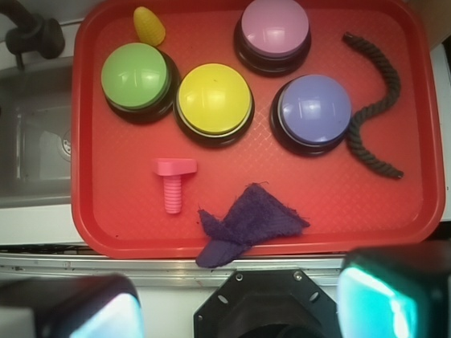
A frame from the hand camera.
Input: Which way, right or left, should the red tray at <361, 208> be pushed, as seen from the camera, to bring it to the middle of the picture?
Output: Left.
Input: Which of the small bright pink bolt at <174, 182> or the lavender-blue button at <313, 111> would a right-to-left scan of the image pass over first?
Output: The lavender-blue button.
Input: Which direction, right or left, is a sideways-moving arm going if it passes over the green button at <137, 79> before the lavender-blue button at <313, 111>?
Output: Right.
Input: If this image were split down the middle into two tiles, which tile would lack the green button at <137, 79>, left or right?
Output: Right.
